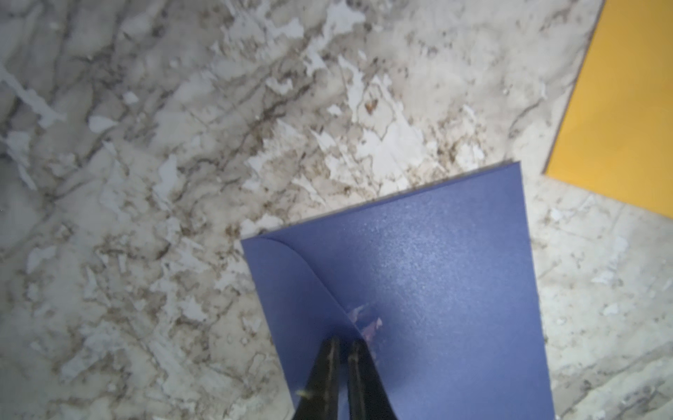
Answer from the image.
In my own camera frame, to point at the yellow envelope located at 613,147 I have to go up.
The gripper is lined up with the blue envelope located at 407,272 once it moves twenty-seven millimetres to the right and twenty-six millimetres up.
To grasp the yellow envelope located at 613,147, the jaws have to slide right.
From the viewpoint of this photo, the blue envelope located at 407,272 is ninety-four millimetres away.
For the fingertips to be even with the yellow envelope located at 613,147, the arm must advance twenty-eight millimetres.
